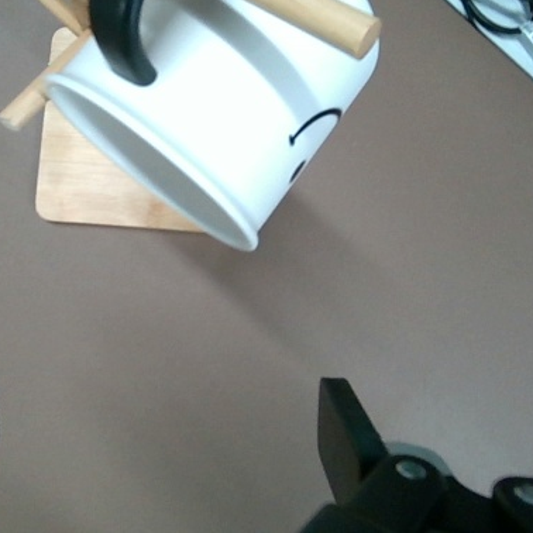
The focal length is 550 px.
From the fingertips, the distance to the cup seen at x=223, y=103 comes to 93 mm.
